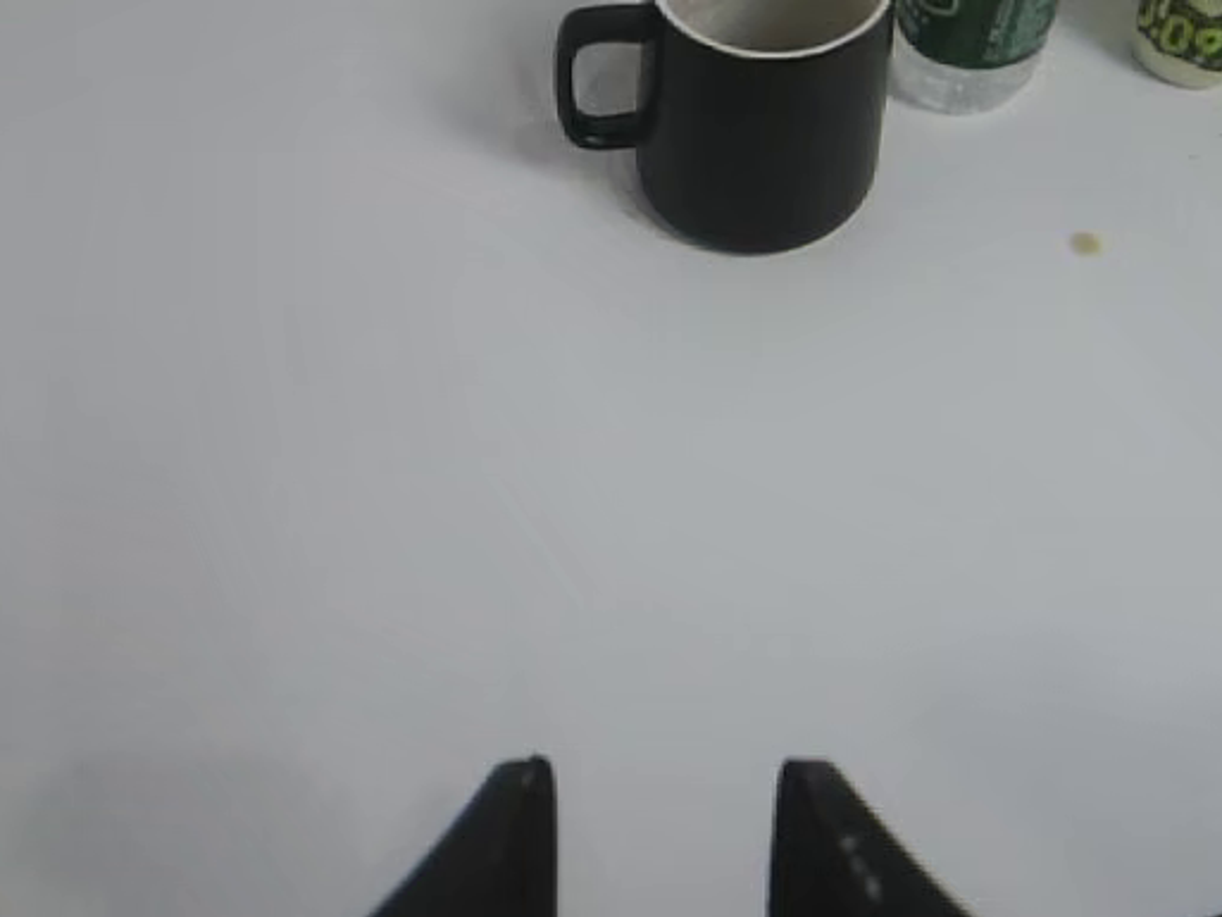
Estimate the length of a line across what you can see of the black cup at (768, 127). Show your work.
Physical span ≈ 11.1 cm
Edge pixels: (563, 127), (880, 127)
Span in the image = 880 - 563 = 317 px
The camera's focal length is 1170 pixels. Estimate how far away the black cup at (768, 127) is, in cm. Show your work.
Depth = focal length × physical span / span in the image = 1170 × 11.1 / 317 = 41.0 cm
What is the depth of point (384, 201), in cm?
44.6
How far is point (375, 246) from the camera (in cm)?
43.5
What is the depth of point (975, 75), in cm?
44.2
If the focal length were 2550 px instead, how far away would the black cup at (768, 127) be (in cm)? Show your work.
Depth = focal length × physical span / span in the image = 2550 × 11.1 / 317 = 89.3 cm
